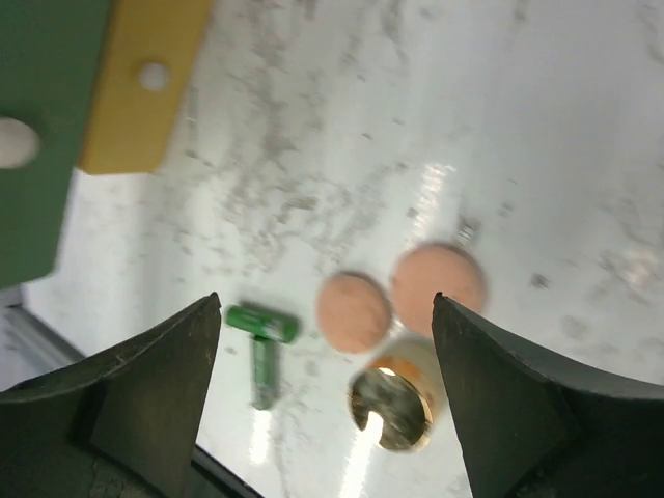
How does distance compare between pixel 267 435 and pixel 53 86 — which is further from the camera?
pixel 267 435

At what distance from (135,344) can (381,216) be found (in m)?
0.20

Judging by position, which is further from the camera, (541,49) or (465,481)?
(465,481)

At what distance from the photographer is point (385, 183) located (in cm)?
27.0

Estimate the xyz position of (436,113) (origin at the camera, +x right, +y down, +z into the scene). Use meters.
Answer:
(0.064, -0.082, 0.244)

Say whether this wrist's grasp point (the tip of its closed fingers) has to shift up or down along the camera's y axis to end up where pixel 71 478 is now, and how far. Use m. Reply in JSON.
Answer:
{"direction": "down", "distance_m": 0.017}

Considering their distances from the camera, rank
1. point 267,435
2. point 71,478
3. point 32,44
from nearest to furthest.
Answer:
1. point 71,478
2. point 32,44
3. point 267,435

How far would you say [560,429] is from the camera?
0.07 metres

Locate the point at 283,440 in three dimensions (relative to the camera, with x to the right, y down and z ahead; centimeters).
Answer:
(-4.2, 17.4, 36.9)

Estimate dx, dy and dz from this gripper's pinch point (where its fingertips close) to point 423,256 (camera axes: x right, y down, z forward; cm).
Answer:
(6.1, -1.6, 10.7)

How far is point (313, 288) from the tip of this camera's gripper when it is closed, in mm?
170

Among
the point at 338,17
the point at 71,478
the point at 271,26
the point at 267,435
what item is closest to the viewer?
the point at 71,478

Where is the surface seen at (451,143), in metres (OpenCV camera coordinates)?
(0.073, -0.064, 0.243)

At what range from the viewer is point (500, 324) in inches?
9.73

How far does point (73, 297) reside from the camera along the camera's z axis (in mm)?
534

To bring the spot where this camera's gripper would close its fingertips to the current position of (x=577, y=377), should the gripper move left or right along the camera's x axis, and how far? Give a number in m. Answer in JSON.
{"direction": "right", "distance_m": 0.049}

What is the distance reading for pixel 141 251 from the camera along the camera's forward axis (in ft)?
1.42

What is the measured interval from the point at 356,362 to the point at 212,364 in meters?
0.19

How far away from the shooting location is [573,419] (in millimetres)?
64

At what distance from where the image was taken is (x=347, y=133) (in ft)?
0.91

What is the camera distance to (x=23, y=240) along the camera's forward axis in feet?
0.65

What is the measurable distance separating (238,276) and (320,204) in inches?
4.36

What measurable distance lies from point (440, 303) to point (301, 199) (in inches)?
7.38

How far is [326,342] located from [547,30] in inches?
9.75

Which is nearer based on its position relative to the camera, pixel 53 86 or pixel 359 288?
pixel 53 86

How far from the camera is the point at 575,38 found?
20.2 centimetres

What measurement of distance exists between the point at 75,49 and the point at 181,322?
13.0cm
